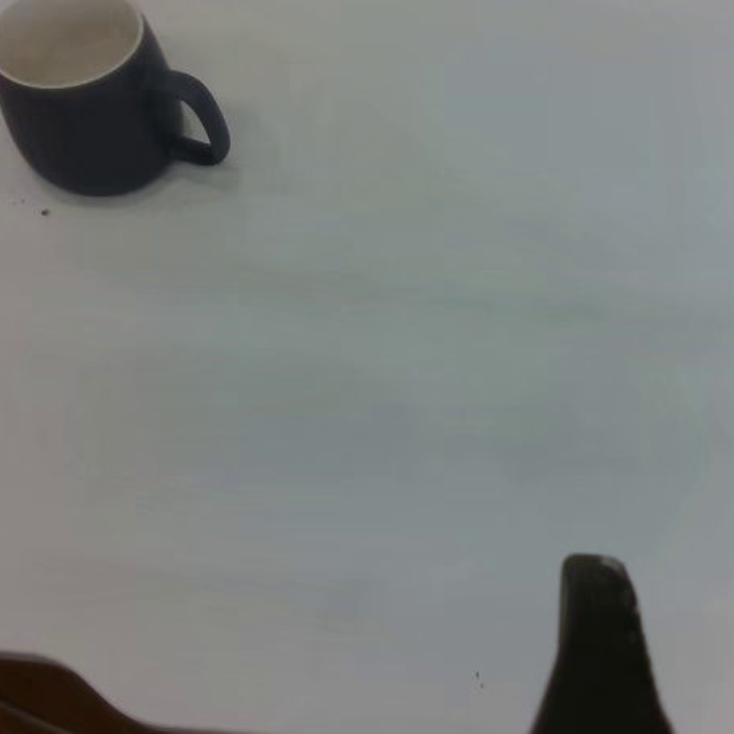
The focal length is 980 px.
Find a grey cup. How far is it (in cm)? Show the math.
Position in the image: (74, 115)
Edges: (3, 118), (167, 64)
Size in pixels = √((167 − 3)² + (118 − 64)²) = 173 px
Actual size ≈ 9.1 cm
Distance = focal length × actual size ÷ size in pixels = 980 × 9.1 ÷ 173 = 51.5 cm
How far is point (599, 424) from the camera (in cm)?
51.3
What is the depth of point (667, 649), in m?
0.458
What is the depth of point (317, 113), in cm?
61.1
